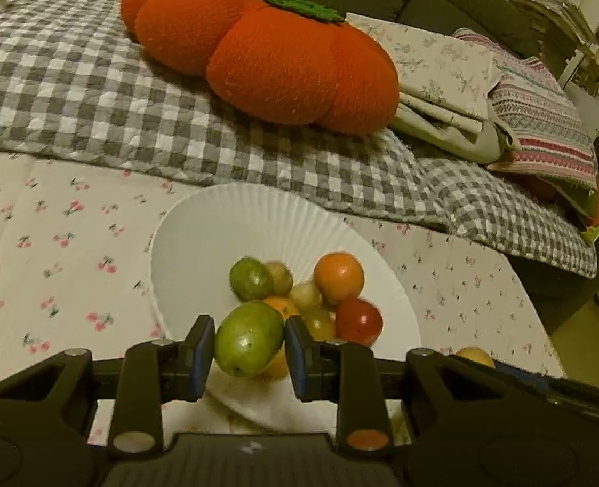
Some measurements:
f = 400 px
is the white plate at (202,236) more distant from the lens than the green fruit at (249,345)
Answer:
Yes.
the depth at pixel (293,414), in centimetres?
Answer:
I'd say 20.8 cm.
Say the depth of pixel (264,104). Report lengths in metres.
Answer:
Maybe 0.356 m.
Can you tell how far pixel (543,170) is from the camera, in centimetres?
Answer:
Its depth is about 62.6 cm.
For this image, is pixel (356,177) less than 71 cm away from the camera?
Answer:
Yes.
